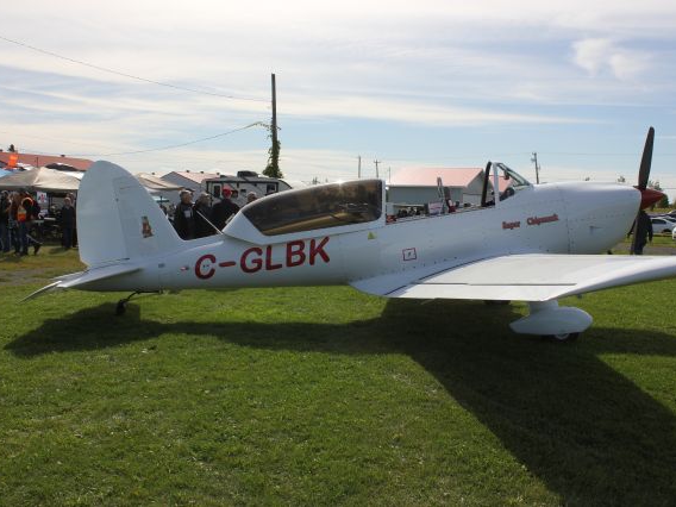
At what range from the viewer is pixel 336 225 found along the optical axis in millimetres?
6935

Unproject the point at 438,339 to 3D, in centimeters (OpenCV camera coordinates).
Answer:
(119, 102, 647)

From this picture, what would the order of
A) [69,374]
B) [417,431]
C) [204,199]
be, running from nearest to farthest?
[417,431] < [69,374] < [204,199]

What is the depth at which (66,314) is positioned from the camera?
7.48 metres

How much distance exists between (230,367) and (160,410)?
1.05 meters

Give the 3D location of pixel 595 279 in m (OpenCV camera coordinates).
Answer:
(2.22, 0.22, 4.70)

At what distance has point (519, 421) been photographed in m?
4.23

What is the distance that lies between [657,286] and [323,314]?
6.63m

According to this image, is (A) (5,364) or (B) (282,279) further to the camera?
(B) (282,279)

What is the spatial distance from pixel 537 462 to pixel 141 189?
5853 mm

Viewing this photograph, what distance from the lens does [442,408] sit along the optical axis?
4.44m

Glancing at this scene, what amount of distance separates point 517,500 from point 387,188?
15.0 ft

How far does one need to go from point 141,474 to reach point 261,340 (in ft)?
9.50

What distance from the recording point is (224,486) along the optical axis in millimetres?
3382

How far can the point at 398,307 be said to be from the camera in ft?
27.0

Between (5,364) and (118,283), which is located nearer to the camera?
(5,364)

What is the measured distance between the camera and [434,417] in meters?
4.29

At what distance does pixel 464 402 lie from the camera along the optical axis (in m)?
4.56

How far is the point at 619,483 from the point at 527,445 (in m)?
0.63

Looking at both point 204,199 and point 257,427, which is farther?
point 204,199

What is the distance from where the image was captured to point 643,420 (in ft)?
13.9

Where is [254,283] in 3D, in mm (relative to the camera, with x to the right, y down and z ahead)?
(-1065, 386, 7018)

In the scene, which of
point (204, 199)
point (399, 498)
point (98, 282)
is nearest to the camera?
point (399, 498)
